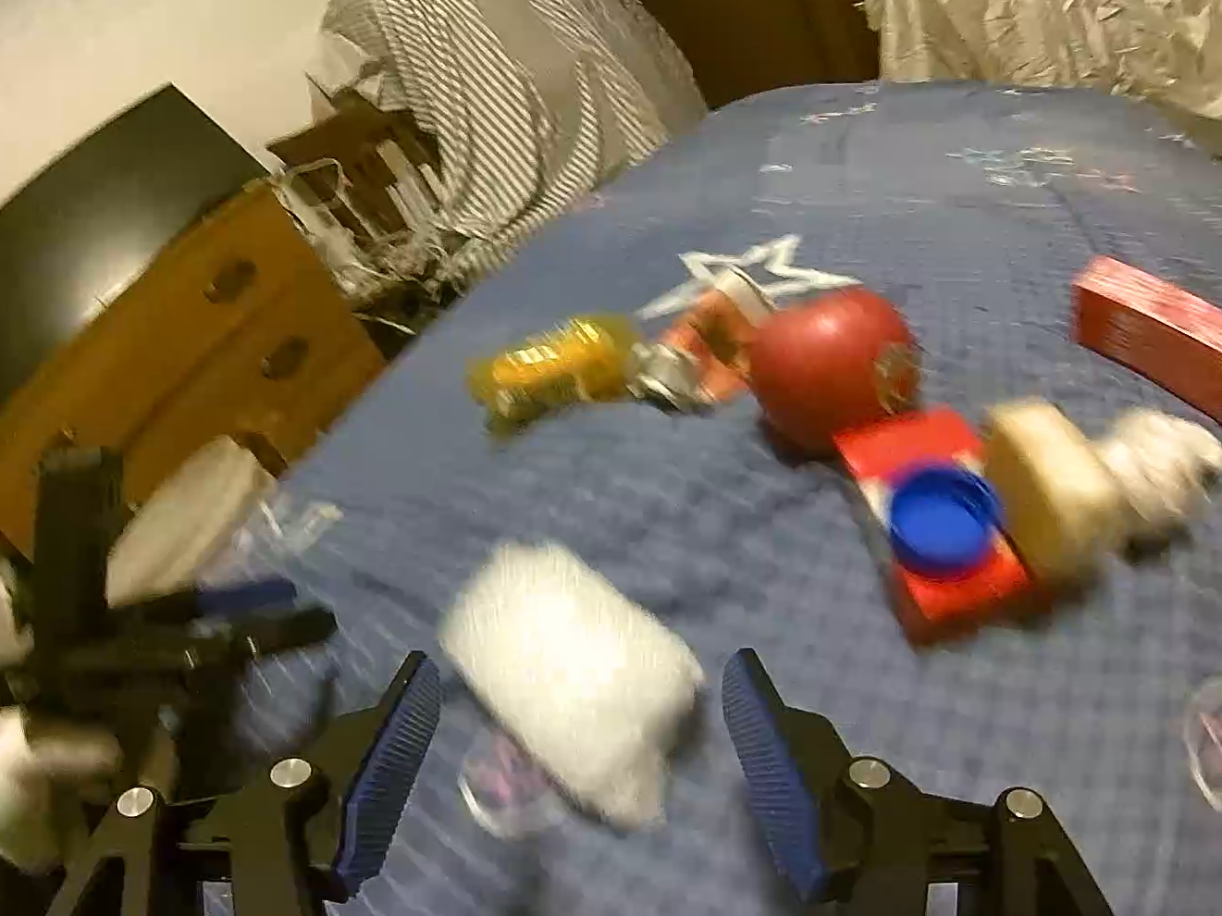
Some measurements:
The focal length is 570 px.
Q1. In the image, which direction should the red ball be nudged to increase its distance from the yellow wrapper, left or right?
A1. Right

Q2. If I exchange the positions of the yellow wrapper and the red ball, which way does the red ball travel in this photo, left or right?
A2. Left

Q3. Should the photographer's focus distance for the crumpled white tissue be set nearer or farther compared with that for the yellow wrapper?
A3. Nearer

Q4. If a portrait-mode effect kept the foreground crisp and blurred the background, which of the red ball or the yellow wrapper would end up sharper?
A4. The red ball

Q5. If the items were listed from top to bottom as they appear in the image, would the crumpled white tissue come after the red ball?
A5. Yes

